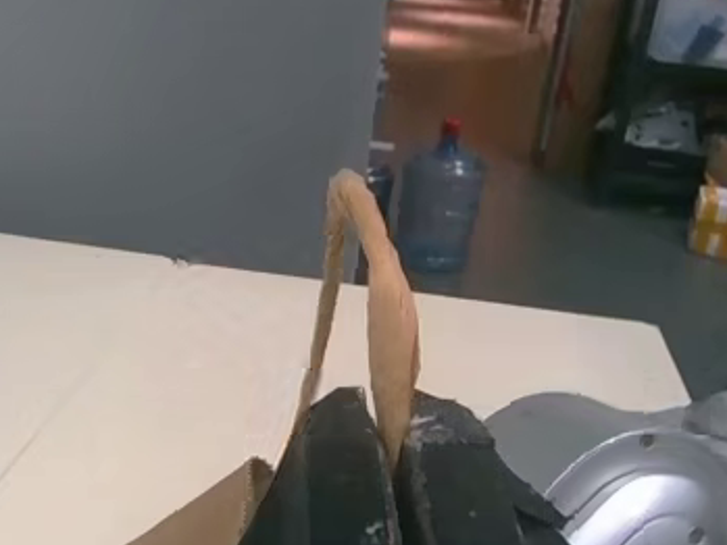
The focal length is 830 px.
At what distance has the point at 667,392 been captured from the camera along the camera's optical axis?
1.990 feet

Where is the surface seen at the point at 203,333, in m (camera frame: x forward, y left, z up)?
(0.578, 0.114, -0.044)

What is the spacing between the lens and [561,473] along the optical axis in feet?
0.61

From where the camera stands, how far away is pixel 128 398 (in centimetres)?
49.5

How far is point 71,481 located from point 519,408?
0.28 metres

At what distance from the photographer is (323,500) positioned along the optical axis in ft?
0.23

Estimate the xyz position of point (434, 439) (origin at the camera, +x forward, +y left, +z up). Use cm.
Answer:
(7.9, -0.7, -1.6)

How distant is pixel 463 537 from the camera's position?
6.6 cm

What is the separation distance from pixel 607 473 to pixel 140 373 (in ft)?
1.29

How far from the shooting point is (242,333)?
0.58m

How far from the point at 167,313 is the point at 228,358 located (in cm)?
8.0

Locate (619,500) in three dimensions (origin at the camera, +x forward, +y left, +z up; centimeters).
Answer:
(18.1, -5.6, -5.0)

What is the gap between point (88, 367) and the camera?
52.3cm

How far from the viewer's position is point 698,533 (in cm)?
18.7

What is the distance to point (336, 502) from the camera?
0.07m
